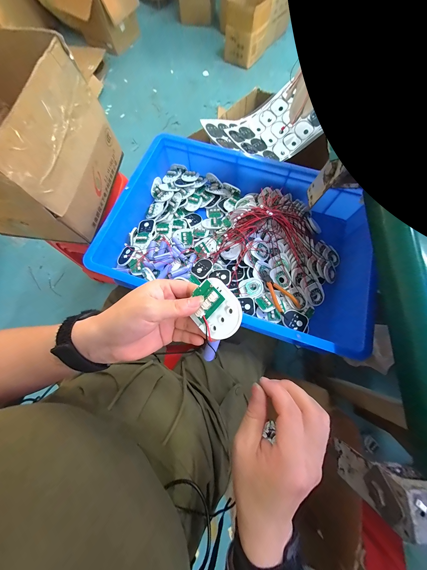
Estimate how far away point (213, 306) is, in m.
0.179
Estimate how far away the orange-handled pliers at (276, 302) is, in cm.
46.2
